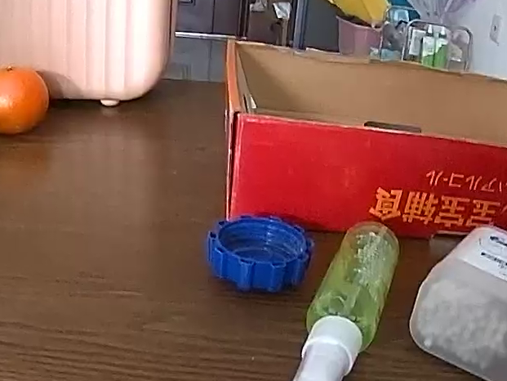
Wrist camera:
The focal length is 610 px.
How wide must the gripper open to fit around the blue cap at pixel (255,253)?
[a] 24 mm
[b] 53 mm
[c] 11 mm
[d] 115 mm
[b]
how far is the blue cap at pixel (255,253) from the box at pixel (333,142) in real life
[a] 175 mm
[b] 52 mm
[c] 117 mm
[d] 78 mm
[d]
